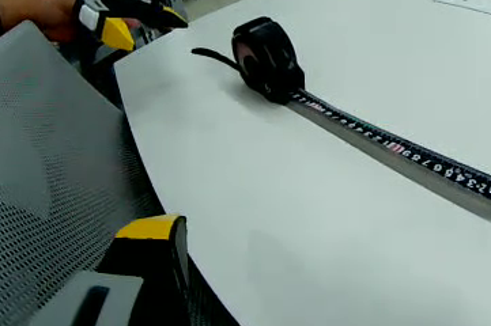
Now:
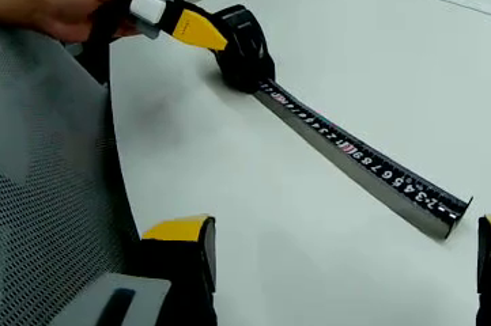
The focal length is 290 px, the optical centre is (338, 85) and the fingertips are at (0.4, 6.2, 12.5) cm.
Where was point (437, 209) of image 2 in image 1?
[488, 192]
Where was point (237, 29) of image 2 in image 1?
[266, 40]
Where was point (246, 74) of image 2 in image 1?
[276, 85]
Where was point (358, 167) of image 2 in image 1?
[409, 164]
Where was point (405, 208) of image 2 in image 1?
[458, 195]
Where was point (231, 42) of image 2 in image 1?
[261, 54]
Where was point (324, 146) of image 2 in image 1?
[371, 148]
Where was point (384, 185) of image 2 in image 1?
[436, 177]
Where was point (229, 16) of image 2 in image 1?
[256, 29]
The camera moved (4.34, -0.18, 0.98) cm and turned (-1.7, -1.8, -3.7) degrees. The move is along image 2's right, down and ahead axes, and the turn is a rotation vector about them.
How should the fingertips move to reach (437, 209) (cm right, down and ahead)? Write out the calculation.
Match in image 1: (488, 192)
Lens distortion: too large to triangulate
Depth ≈ 16.5 cm
Right of the camera ≈ 6.3 cm
Down from the camera ≈ 7.9 cm
From the fingertips = (right, down, depth) - fingertips = (6.3, 7.9, 16.5) - (0.4, 6.2, 12.5) = (5.9, 1.7, 4.0) cm
Would the fingertips close on that exact spot? no
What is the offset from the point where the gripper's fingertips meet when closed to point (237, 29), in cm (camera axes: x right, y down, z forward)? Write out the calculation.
Match in image 1: (266, 40)
Lens distortion: too large to triangulate
Depth ≈ 28.2 cm
Right of the camera ≈ -10.5 cm
Down from the camera ≈ -5.8 cm
From the fingertips = (right, down, depth) - fingertips = (-10.5, -5.8, 28.2) - (0.4, 6.2, 12.5) = (-10.9, -12.0, 15.7) cm
Would the fingertips close on that exact spot? no
